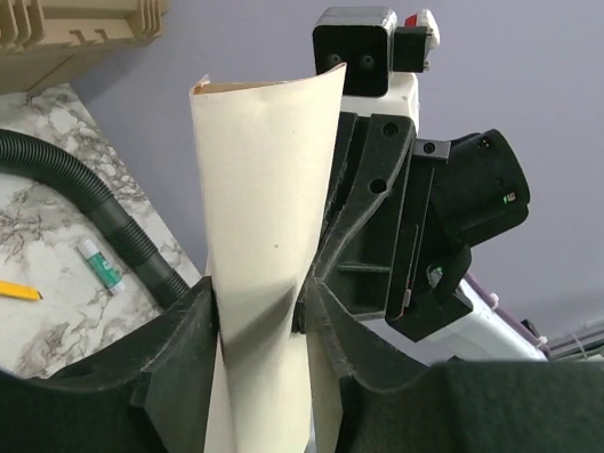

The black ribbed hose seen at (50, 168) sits 53.6 cm from the camera.
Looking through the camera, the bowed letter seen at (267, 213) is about 12.8 cm away.
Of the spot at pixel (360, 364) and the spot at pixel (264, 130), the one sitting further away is the spot at pixel (264, 130).
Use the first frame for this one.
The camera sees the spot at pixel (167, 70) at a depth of 70.5 cm.
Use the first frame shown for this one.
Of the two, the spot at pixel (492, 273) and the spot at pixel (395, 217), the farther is the spot at pixel (492, 273).
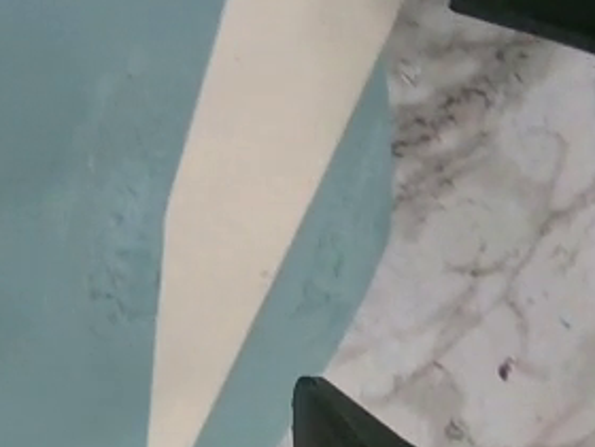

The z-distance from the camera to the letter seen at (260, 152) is 26.5 cm.
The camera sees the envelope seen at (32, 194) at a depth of 22.3 cm.
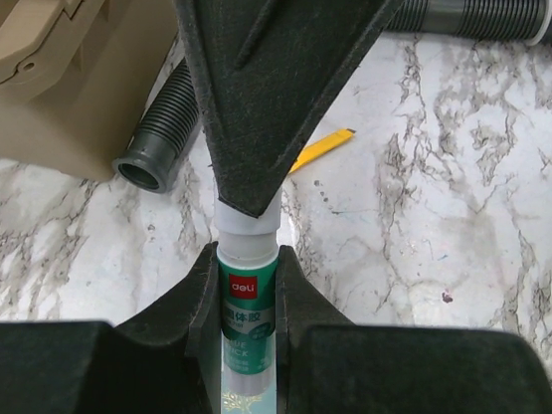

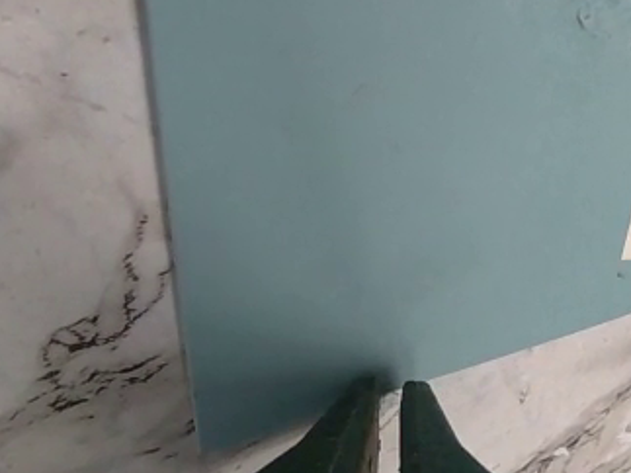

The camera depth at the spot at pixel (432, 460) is 9.8 cm.
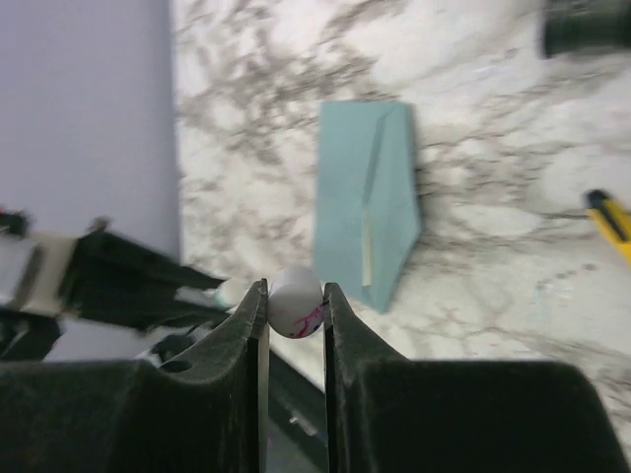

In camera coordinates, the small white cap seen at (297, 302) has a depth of 12.7 cm.
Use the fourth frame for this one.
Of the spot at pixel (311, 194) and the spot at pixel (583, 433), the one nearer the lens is the spot at pixel (311, 194).
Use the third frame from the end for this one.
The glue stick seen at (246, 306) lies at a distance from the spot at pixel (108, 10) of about 29.7 cm.
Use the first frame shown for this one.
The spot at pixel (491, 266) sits 75.7 cm from the camera.
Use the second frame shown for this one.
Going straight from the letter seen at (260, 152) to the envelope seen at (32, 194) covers 7.5 cm.
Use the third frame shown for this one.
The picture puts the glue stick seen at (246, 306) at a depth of 12.2 cm.
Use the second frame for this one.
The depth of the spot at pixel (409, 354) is 32.8 cm.
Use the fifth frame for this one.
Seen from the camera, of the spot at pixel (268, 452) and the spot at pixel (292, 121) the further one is the spot at pixel (292, 121).
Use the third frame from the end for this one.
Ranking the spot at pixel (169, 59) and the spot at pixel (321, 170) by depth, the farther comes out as the spot at pixel (169, 59).
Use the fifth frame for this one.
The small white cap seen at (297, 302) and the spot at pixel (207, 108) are 61.9 cm apart.
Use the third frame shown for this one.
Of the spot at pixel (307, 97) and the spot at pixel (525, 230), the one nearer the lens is the spot at pixel (307, 97).
